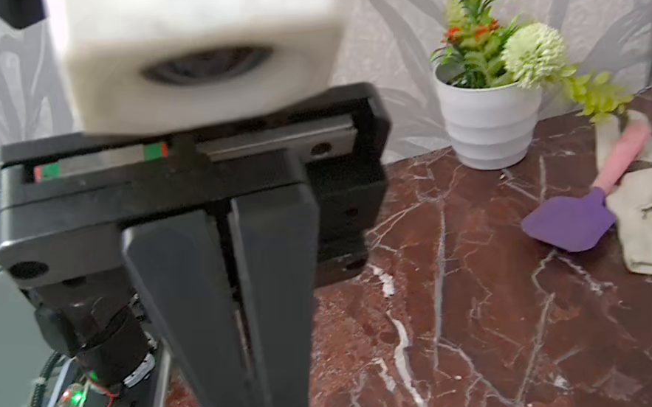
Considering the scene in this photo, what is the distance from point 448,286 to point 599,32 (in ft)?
1.552

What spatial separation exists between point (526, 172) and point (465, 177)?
0.073 meters

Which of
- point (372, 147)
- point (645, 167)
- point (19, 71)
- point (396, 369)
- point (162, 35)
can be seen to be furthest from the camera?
point (19, 71)

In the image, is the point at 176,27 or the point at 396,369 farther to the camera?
the point at 396,369

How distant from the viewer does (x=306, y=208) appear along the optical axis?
11.7cm

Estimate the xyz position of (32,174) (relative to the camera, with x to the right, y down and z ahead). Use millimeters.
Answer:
(-69, -7, 117)

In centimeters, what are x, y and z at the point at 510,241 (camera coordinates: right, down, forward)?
(19.7, 3.8, 54.0)

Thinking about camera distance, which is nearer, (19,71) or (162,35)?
(162,35)

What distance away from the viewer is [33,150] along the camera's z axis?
117 millimetres

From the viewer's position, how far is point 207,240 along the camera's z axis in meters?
0.112

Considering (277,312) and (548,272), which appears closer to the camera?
(277,312)

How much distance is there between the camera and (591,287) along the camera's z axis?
470 millimetres

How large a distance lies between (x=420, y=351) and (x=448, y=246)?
5.35 inches

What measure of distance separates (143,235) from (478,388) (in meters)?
0.377

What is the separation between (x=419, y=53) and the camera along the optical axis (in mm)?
722

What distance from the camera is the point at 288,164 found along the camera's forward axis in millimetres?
123

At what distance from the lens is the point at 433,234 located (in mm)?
578

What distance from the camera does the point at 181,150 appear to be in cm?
12.1

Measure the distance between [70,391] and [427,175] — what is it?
477 mm

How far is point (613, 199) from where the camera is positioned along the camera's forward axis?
0.541 m

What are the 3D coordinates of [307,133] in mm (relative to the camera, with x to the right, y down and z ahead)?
(-5, -17, 133)

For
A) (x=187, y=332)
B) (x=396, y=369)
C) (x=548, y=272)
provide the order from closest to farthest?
(x=187, y=332)
(x=396, y=369)
(x=548, y=272)
